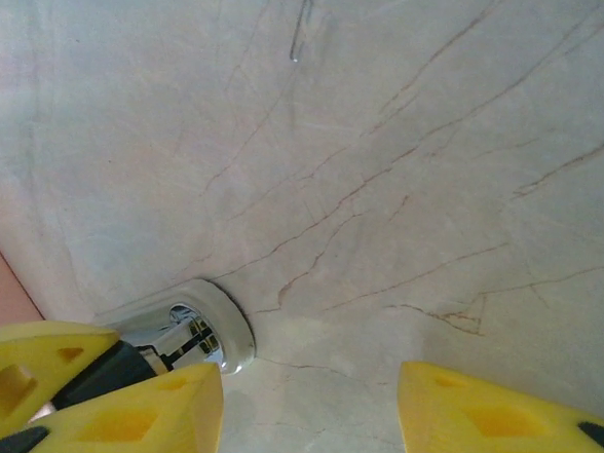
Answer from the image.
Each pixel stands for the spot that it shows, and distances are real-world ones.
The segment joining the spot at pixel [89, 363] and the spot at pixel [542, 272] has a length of 11.6 cm.
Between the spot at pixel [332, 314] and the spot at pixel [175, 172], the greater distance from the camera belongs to the spot at pixel [175, 172].
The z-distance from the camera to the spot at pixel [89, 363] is 11.4 cm.
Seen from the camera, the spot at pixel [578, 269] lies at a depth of 6.6 cm.
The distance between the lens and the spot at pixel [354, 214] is 9.1 cm.
